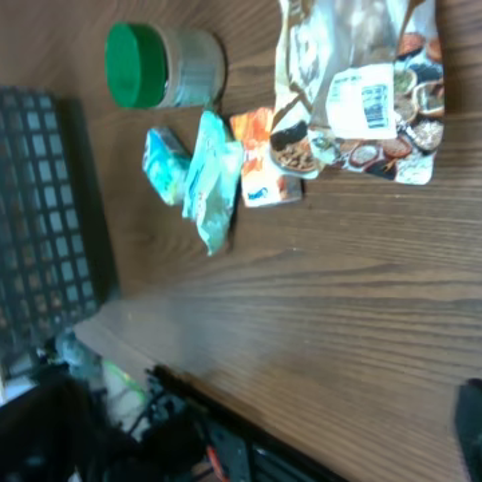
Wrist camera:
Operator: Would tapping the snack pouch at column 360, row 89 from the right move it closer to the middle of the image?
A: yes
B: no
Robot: A: yes
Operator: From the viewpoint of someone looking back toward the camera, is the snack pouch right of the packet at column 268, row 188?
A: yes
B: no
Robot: B: no
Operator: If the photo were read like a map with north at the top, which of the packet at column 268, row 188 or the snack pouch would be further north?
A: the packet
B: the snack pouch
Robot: B: the snack pouch
